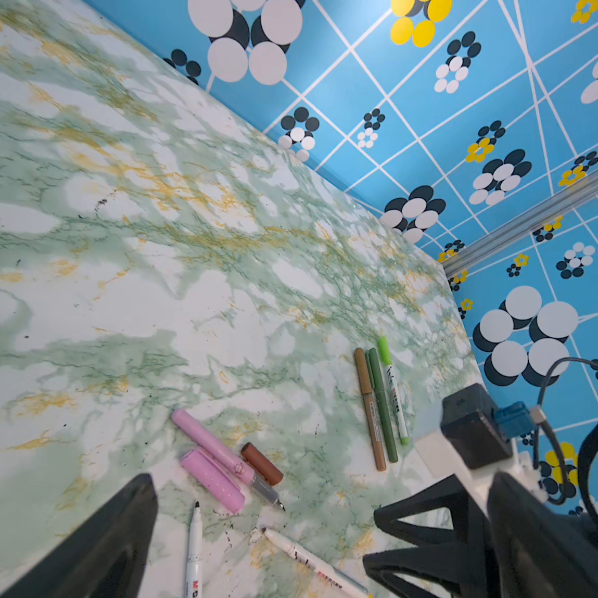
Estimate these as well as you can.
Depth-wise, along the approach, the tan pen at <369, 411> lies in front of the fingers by 26 centimetres.
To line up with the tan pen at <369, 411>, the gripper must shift right.
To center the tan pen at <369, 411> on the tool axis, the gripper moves 7 centimetres right and 23 centimetres down.
